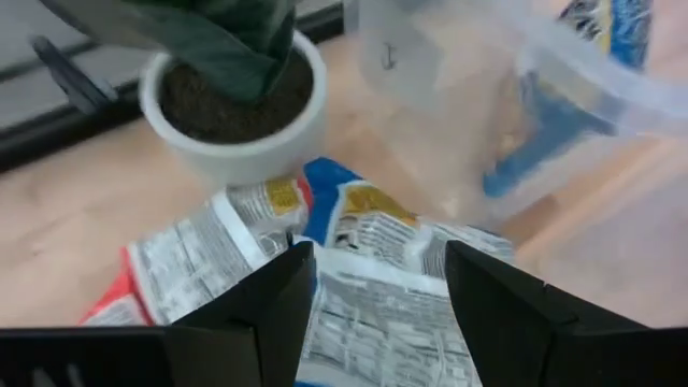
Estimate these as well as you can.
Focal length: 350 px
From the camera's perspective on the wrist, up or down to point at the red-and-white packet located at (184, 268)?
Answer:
Down, in its own frame.
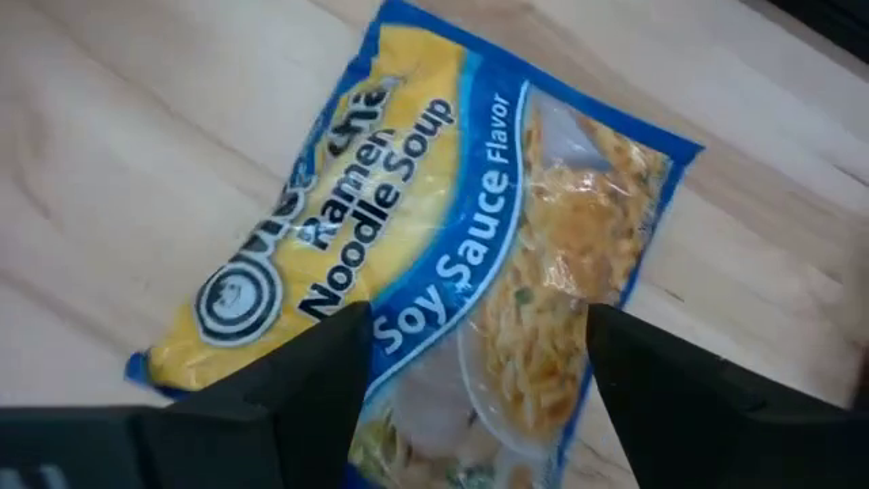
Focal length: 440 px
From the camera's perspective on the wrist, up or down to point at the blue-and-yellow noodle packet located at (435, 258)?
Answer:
Up, in its own frame.
